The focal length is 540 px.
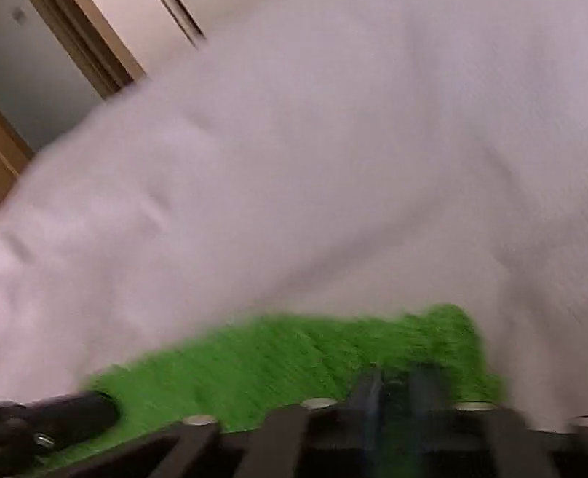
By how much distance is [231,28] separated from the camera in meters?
1.087

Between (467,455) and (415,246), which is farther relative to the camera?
(415,246)

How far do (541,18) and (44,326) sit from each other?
517mm

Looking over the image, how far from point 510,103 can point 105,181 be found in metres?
0.579

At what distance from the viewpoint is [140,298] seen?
425 millimetres

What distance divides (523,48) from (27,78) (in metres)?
3.752

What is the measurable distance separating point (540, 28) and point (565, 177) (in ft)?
0.407

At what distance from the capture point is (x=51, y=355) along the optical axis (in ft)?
1.504

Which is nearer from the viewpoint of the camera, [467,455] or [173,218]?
[467,455]

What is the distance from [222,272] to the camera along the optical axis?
1.206 feet

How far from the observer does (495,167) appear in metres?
0.266

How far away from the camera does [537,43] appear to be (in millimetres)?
287

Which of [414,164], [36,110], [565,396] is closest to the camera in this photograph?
[565,396]

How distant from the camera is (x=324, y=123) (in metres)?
0.426

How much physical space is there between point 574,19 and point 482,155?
104 millimetres

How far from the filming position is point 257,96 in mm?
581

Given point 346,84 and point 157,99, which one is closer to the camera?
point 346,84

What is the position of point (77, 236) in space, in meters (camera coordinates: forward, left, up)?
(0.646, 0.273, 0.006)

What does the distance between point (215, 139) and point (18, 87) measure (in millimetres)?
3470

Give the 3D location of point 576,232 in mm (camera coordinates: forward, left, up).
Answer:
(187, -107, 3)

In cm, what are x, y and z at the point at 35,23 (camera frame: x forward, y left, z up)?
(308.1, 174.5, 137.9)

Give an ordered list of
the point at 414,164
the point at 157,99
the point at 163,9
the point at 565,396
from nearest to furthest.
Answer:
the point at 565,396 < the point at 414,164 < the point at 157,99 < the point at 163,9

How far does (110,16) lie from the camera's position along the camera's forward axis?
2.063 m
